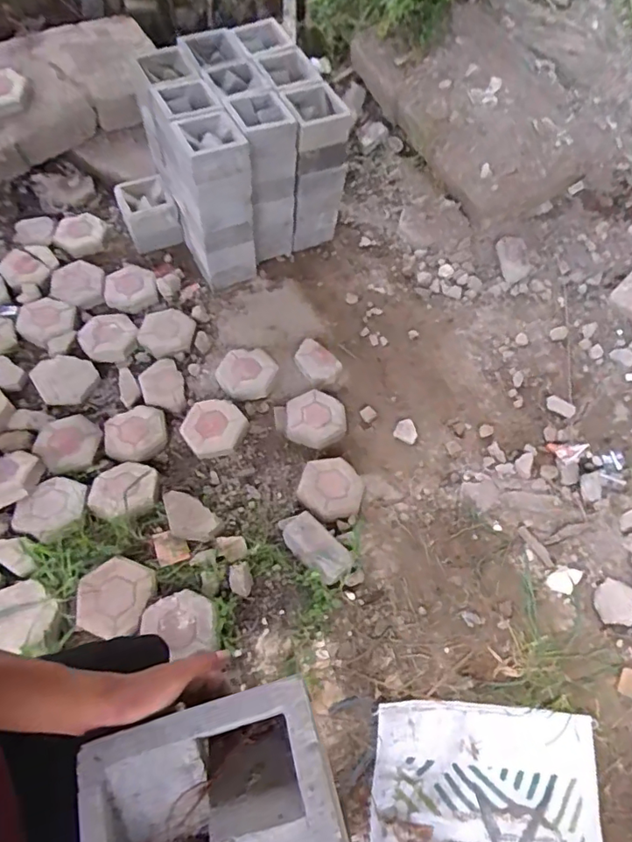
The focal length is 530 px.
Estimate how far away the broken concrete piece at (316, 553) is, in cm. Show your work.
Edge pixels: (285, 519), (344, 577)
Real span: about 24.4 cm
Apparent span = sqrt((344 - 285)^2 + (577 - 519)^2) = 83 px
Depth = focal length * real span / apparent span = 530 * 24.4 / 83 = 155.8 cm
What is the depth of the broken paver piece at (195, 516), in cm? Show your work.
Edge pixels: (163, 494), (212, 538)
Real span: about 20.0 cm
Apparent span = sqrt((212 - 163)^2 + (538 - 494)^2) = 66 px
Depth = focal length * real span / apparent span = 530 * 20.0 / 66 = 160.6 cm
